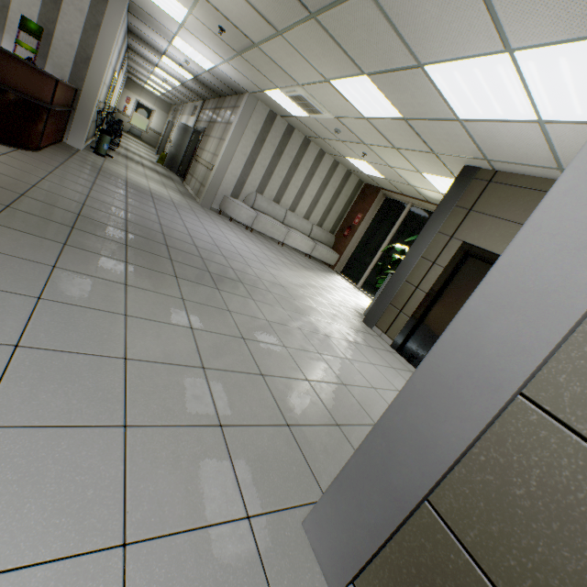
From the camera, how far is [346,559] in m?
1.19

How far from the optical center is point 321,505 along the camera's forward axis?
53.2 inches

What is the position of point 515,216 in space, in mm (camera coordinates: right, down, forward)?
(3221, -1109, 4250)

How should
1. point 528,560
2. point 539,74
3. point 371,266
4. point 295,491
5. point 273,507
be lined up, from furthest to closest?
point 371,266 → point 539,74 → point 295,491 → point 273,507 → point 528,560

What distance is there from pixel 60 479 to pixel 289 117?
353 inches

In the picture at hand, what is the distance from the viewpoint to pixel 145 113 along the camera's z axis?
2141 cm

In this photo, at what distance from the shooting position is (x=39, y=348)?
5.06ft

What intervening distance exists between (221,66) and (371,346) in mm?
7362

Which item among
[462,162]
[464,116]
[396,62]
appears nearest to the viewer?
[396,62]

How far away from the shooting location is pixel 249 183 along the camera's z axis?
9.05m

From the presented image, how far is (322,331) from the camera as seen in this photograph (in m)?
4.08

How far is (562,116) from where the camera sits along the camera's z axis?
2.89 meters

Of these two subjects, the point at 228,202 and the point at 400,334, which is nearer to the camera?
the point at 400,334

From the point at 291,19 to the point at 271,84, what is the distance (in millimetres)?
2872

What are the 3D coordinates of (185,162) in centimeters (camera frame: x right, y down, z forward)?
(-461, -559, 1255)

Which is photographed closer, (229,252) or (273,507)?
(273,507)

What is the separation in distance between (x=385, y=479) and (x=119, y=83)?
1833 cm

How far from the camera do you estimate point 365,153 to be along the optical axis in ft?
24.4

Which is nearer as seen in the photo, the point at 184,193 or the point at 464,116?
the point at 464,116

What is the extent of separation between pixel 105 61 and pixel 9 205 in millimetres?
5797

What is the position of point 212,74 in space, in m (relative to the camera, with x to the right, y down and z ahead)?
(-2.27, -6.11, 8.20)

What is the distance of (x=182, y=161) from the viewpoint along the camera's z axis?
12.5m

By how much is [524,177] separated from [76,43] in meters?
8.85
